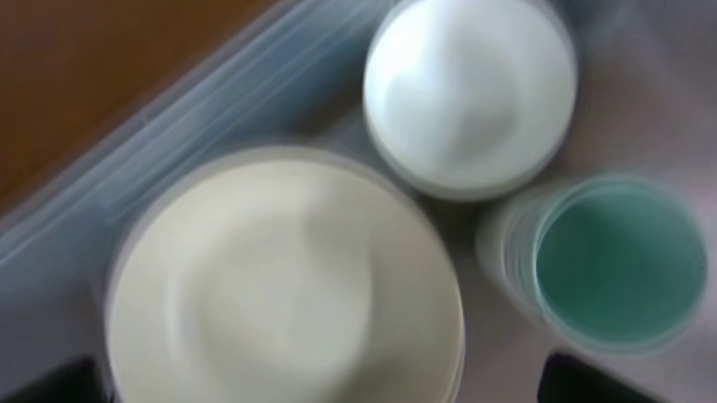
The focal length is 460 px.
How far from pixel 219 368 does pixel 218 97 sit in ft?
0.62

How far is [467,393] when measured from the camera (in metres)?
0.34

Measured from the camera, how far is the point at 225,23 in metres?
0.32

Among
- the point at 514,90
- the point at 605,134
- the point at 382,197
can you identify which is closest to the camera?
the point at 382,197

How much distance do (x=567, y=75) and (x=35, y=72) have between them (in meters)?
0.36

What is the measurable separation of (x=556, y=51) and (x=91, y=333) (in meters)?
0.36

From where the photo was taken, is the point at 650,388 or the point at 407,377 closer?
the point at 407,377

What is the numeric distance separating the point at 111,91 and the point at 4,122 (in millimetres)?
84

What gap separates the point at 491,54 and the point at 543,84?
0.04 metres

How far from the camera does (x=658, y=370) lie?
0.35 meters

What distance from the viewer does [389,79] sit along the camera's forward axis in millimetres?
279

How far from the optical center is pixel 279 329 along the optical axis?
0.30 metres

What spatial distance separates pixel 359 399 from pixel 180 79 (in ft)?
0.83

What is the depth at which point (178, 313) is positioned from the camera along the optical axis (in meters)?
0.29

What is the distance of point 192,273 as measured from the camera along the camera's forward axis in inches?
11.41

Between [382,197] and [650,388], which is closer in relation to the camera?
[382,197]

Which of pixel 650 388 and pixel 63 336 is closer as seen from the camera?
pixel 63 336

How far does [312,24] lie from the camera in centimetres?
32.5

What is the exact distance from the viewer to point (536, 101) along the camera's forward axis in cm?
29.2

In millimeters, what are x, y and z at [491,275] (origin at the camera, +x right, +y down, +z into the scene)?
(89, 50, 312)

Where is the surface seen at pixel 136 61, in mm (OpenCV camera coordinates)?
(-161, -102, 322)

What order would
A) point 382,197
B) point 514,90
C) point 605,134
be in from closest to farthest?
1. point 382,197
2. point 514,90
3. point 605,134

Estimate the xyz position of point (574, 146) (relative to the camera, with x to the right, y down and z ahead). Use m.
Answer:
(0.155, -0.039, 0.339)
